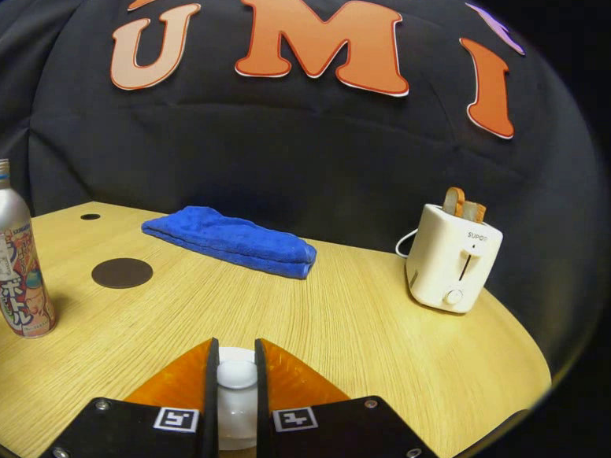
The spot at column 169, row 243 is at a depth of 482 millimetres.
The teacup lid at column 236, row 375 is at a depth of 102 millimetres.
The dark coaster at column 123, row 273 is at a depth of 317 millimetres.
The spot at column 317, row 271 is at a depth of 501 millimetres.
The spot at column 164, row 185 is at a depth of 626 millimetres.
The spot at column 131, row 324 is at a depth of 222 millimetres.
